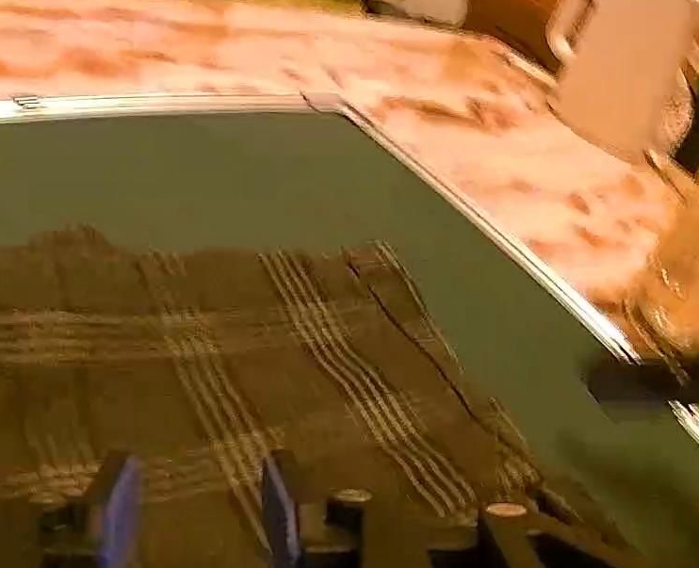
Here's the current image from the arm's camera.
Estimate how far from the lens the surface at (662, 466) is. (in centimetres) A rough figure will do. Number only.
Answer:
33
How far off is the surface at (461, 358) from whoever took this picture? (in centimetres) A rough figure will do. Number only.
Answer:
34
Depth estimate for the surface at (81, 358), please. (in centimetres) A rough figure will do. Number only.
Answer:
22
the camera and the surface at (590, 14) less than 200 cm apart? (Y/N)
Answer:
Y.
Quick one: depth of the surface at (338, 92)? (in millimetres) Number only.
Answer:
605
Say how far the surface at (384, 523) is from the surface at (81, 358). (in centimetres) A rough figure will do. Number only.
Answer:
16
